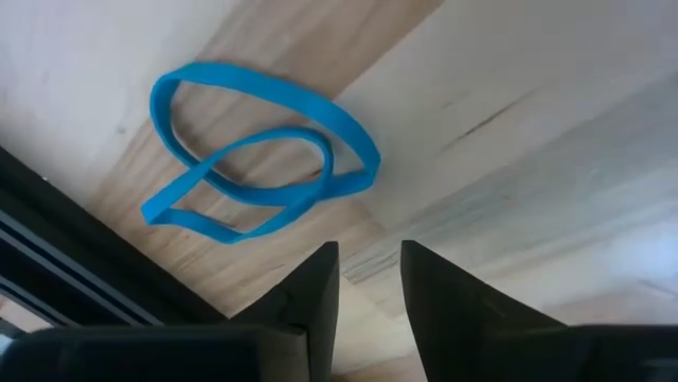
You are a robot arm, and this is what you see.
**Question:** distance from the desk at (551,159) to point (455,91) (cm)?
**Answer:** 3.1

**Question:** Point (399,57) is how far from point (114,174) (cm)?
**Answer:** 11.4

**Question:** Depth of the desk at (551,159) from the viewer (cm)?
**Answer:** 8.9

